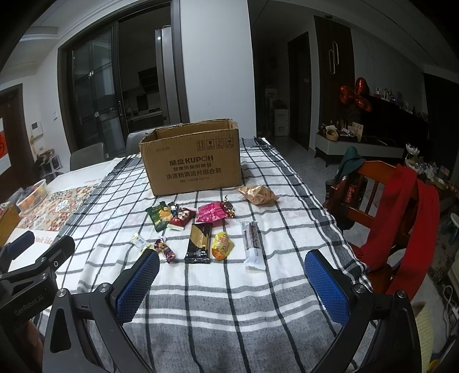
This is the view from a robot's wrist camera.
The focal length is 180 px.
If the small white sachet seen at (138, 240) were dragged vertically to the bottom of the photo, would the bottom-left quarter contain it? Yes
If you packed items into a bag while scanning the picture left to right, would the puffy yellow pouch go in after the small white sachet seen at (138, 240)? Yes
